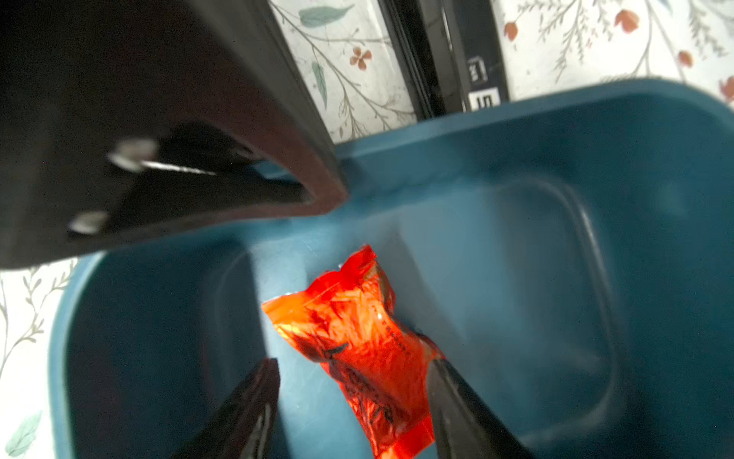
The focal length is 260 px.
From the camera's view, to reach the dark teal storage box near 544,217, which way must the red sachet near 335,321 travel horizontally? Right
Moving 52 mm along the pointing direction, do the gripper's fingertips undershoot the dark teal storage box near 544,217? Yes
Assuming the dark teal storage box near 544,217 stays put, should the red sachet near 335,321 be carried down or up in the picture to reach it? Up
